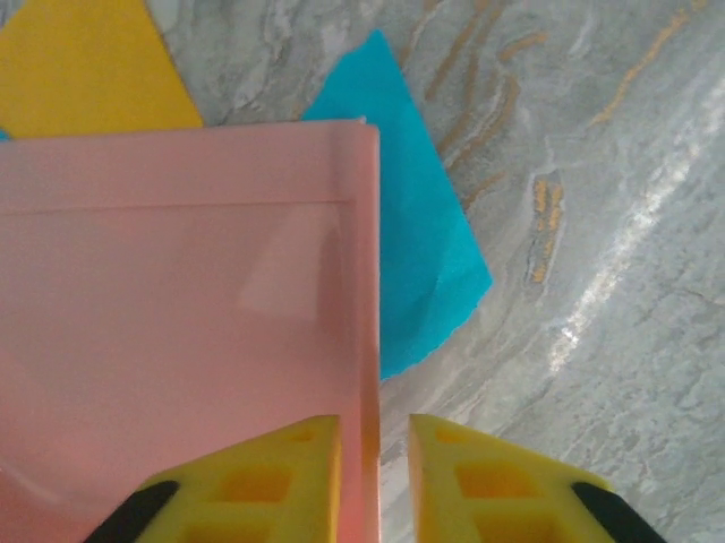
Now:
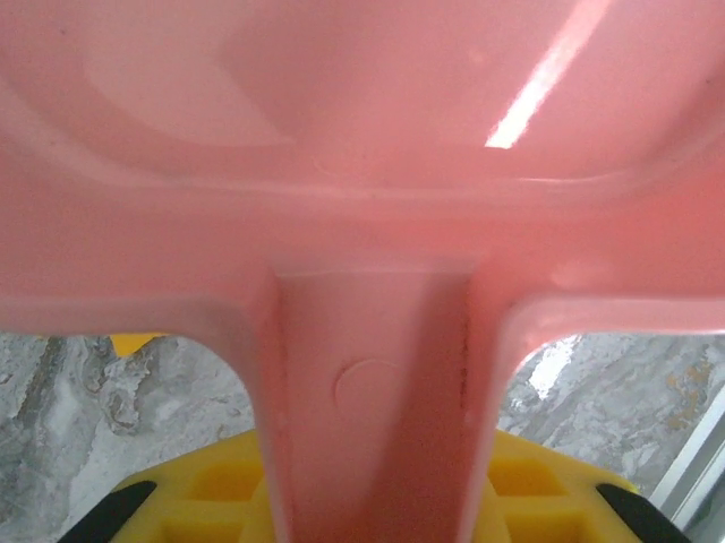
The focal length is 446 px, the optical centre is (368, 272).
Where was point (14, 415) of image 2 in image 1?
out of view
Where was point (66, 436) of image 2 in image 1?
out of view
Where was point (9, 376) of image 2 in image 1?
out of view
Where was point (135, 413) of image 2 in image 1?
out of view
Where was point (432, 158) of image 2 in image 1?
out of view
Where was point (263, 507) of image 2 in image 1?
out of view
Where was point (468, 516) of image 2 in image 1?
out of view
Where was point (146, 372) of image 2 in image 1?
out of view
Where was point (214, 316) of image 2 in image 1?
out of view
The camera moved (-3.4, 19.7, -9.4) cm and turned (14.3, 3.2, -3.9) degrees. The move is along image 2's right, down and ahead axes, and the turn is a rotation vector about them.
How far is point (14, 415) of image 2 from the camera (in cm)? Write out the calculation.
Match in image 1: out of view, so can't triangulate
Depth ≈ 25.7 cm
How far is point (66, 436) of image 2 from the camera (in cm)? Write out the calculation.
Match in image 1: out of view, so can't triangulate
Depth ≈ 25.6 cm
